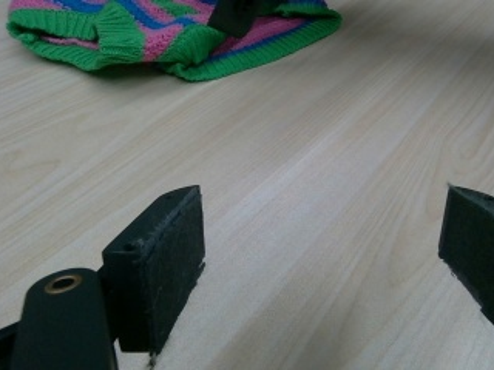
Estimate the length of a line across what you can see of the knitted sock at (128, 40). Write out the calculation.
Physical span ≈ 20.3 cm
Edge pixels: (20, 40), (315, 40)
Apparent span = 315 − 20 = 295 px
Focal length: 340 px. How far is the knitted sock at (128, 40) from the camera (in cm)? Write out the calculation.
Depth = focal length × physical span / apparent span = 340 × 20.3 / 295 = 23.4 cm
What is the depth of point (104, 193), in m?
0.164
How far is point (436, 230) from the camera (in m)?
0.163
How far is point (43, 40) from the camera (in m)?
0.227
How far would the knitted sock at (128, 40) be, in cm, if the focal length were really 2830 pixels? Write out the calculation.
Depth = focal length × physical span / apparent span = 2830 × 20.3 / 295 = 194.7 cm
